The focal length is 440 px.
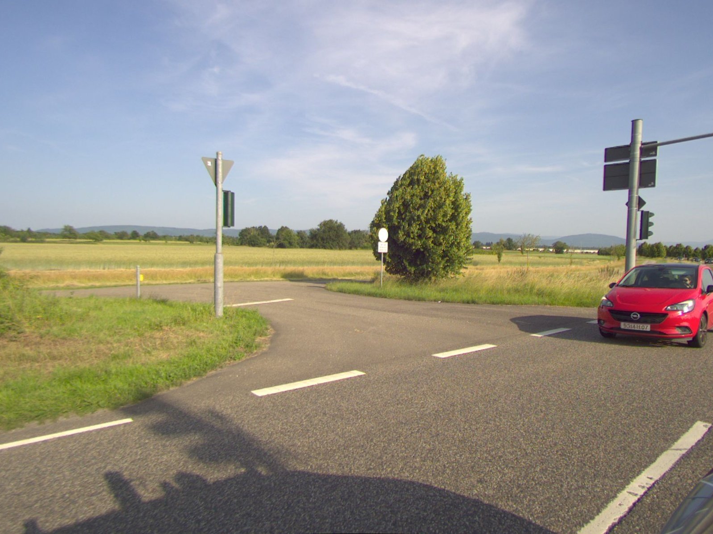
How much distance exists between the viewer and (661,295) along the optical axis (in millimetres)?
8052

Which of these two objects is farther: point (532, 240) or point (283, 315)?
point (532, 240)

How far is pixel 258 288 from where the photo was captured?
2150 cm

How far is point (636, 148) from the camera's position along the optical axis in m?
17.9

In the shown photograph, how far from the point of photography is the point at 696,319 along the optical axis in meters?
7.61

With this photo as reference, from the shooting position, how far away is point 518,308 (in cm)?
1371

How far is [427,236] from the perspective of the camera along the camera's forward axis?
22.8 metres

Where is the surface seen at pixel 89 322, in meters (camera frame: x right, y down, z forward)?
(-5.82, 1.16, 9.69)

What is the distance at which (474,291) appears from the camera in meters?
17.7

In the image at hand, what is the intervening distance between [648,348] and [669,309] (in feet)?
2.61

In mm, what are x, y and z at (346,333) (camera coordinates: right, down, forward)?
(-215, 1353, 9281)

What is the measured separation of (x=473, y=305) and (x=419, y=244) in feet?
24.5

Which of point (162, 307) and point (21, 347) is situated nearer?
point (21, 347)

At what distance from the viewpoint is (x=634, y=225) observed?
18.0 meters

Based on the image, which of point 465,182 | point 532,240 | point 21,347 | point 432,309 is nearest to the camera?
point 21,347

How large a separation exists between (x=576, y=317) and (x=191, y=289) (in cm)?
1671

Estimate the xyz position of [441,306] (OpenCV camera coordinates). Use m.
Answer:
(2.71, 1.23, 14.09)

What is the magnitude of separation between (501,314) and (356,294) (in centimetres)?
746

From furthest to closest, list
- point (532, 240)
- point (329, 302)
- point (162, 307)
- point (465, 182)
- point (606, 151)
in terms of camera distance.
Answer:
point (532, 240) > point (465, 182) > point (606, 151) > point (329, 302) > point (162, 307)

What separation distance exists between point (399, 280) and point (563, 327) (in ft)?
41.6

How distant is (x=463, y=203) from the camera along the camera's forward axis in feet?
72.4

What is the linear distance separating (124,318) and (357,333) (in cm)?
534
